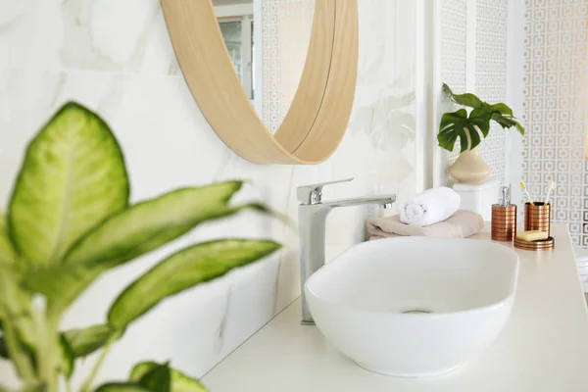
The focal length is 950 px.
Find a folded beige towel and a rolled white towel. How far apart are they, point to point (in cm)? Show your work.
Folded beige towel: pixel (438, 229), depth: about 248.7 cm
Rolled white towel: pixel (429, 207), depth: about 248.8 cm
Offset across the image: about 6.3 cm
Depth offset = 248.8 - 248.7 = 0.1 cm
Distance = sqrt(offset across the image^2 + depth offset^2) = sqrt(6.3^2 + 0.1^2) = 6.3 cm
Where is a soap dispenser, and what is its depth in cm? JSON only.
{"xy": [504, 217], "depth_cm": 264.0}
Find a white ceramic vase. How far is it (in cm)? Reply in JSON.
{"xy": [469, 168], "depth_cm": 344.3}
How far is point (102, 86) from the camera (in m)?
1.538
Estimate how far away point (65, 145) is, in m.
1.204
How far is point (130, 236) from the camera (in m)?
1.181
